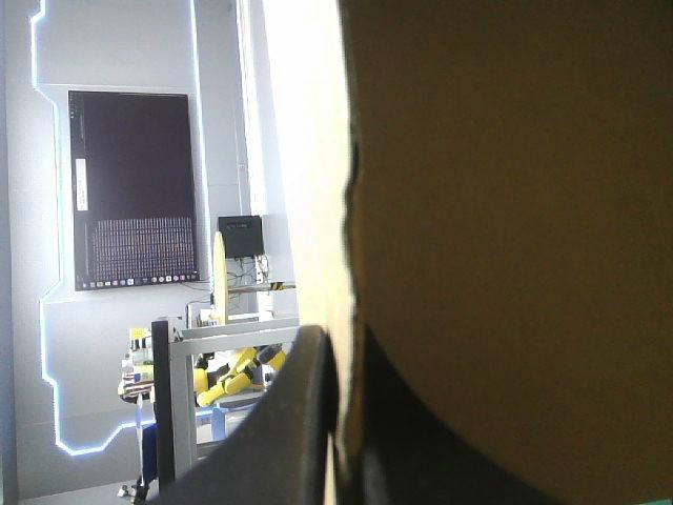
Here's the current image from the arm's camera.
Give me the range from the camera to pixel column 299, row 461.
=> Approx. 7 cm.
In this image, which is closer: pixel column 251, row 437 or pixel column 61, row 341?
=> Pixel column 251, row 437.
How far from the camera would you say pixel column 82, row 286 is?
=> Approx. 364 cm.
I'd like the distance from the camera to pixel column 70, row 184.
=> Approx. 367 cm.
